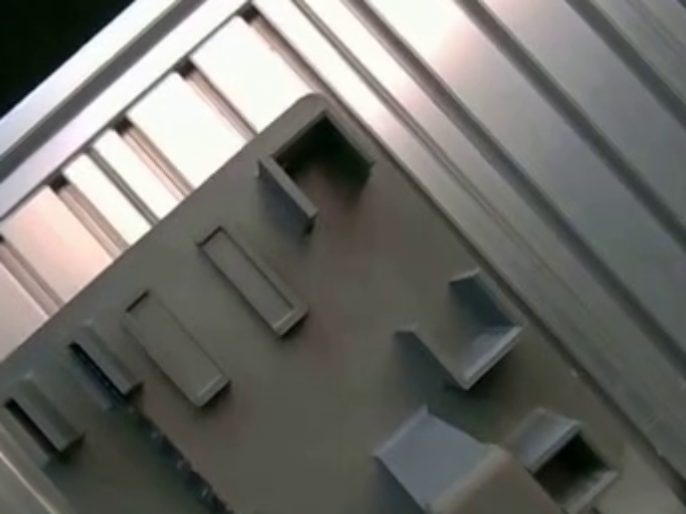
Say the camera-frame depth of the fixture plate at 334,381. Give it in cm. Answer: 35.4cm
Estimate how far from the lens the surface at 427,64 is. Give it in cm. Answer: 37.7cm
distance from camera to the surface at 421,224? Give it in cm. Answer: 36.4cm
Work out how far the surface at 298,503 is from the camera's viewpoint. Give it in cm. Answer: 34.9cm
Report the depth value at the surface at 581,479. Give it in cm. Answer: 33.7cm
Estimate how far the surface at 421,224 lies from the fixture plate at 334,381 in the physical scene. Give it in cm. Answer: 8.1cm
